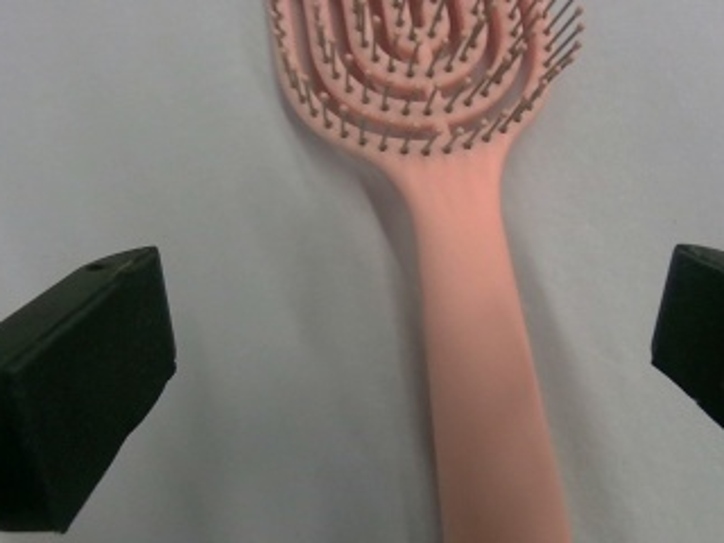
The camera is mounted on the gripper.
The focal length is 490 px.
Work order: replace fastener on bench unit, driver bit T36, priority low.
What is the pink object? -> A hairbrush
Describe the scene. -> A pink hairbrush with a curved, slotted head and thin bristles lies on a plain pale grey surface. Its head is at the top of the view and its handle runs down past the bottom edge. Dark gripper fingers show at the left and right edges.
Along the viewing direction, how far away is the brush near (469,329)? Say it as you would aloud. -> Five inches
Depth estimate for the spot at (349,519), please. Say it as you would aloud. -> Five inches
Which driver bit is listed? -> T36
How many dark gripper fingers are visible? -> Two
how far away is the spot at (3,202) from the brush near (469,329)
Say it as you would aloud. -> Five inches
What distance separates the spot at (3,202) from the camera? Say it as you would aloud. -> Five inches
